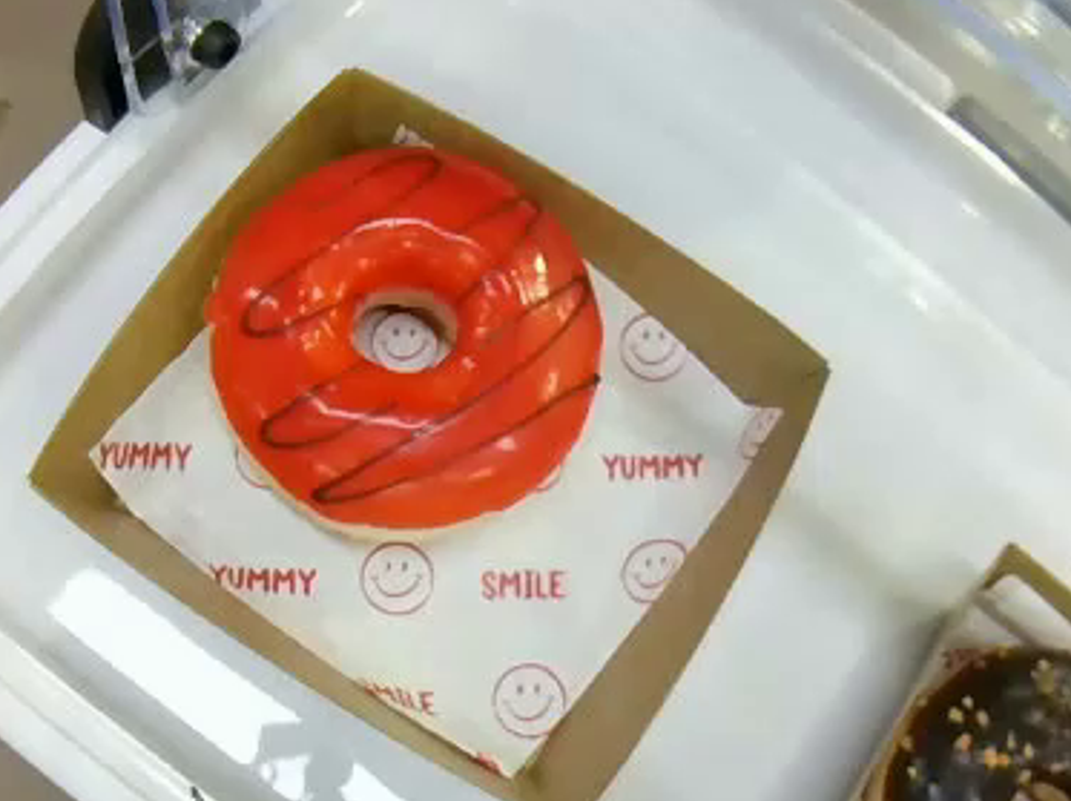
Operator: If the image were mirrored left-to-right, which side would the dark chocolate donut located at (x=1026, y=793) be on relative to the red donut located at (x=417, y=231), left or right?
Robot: Left.
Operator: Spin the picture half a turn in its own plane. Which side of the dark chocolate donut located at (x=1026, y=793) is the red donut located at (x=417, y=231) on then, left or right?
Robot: Right.
